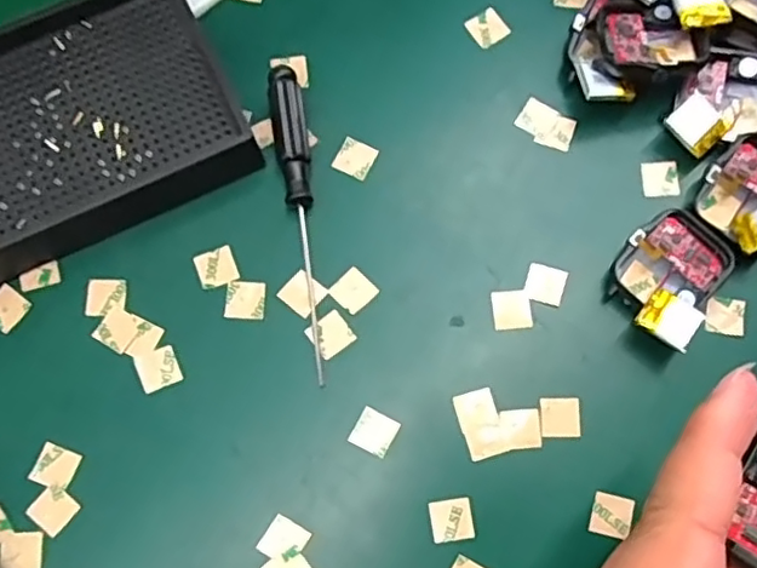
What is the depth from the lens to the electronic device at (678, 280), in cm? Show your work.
Opposite edges: (702, 223), (636, 324)
Real span across the line of sight ≈ 4.9 cm
Apparent span = √((702 - 636)² + (324 - 223)²) = 121 px
Focal length ≈ 710 px
Distance = focal length × real span / apparent span = 710 × 4.9 / 121 = 28.8 cm
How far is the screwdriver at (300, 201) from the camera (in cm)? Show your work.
Opposite edges: (275, 65), (324, 384)
Real span across the line of sight ≈ 13.1 cm
Apparent span = √((324 - 275)² + (384 - 65)²) = 323 px
Distance = focal length × real span / apparent span = 710 × 13.1 / 323 = 28.8 cm
